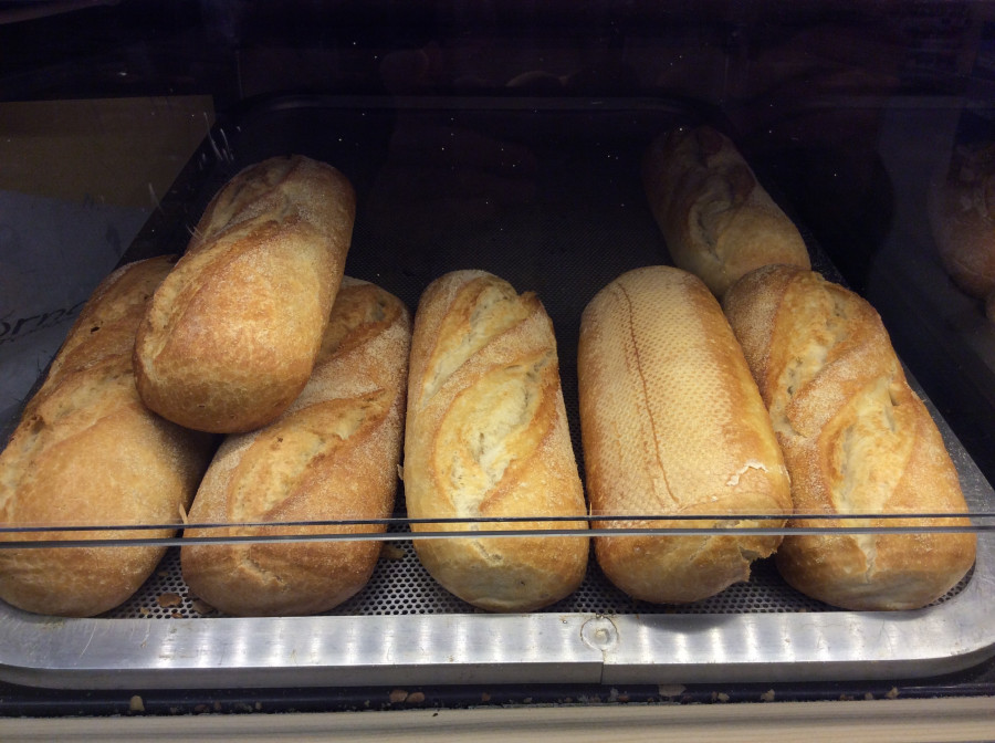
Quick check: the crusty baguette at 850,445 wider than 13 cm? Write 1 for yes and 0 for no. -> 0
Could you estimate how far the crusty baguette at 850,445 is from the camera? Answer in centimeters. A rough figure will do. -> 38 cm or so.
